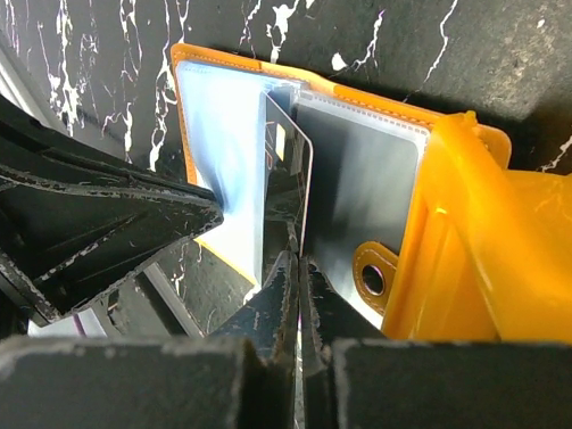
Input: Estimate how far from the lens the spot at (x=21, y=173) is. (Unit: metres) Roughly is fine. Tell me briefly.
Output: Somewhere near 0.15 m.
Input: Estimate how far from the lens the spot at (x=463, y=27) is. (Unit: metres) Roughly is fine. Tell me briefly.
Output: Somewhere near 0.11 m.
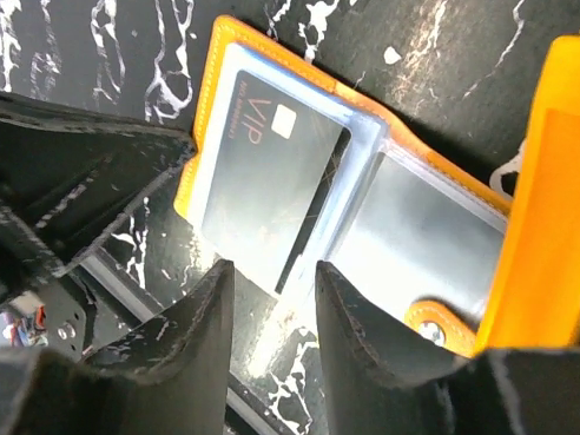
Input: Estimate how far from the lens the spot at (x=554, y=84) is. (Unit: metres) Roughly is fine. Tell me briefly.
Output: Somewhere near 0.11 m.
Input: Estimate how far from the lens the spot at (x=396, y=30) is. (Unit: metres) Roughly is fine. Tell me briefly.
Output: Somewhere near 0.15 m.
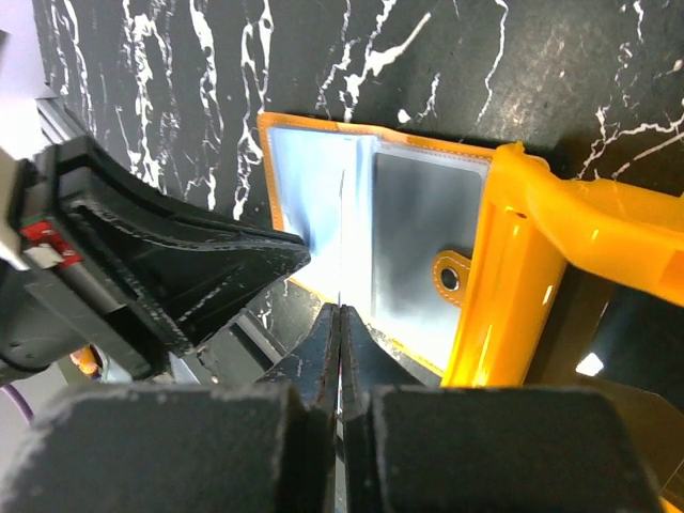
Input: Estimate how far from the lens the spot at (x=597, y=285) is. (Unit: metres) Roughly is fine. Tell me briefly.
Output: Somewhere near 0.15 m.
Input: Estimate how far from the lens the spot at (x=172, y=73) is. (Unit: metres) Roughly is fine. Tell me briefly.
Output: Somewhere near 0.29 m.
